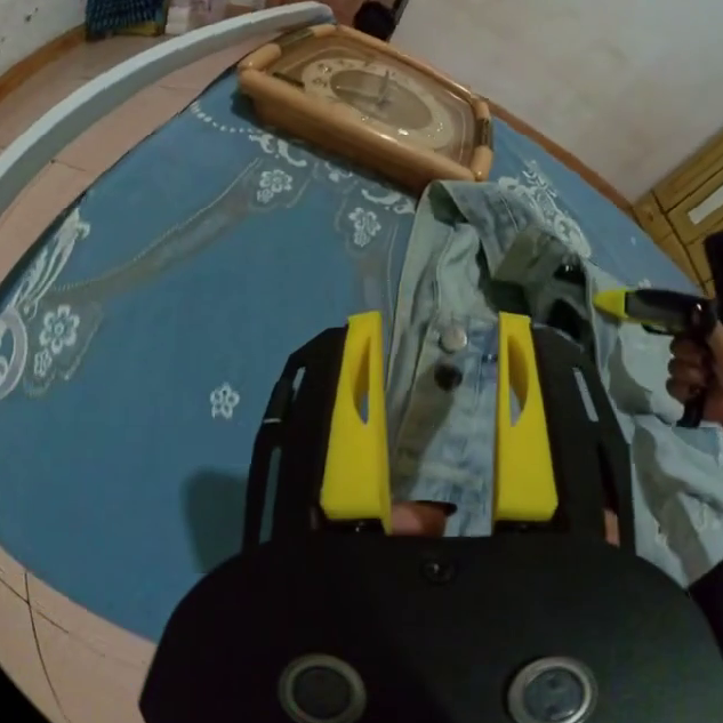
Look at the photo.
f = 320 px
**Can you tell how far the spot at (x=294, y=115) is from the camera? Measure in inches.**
14.5in

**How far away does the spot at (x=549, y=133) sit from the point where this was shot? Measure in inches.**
78.8in

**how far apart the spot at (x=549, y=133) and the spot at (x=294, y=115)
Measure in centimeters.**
286.3cm

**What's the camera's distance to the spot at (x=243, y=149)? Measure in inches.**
14.8in

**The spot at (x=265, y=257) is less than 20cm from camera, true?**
No

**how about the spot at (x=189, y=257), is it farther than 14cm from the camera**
Yes

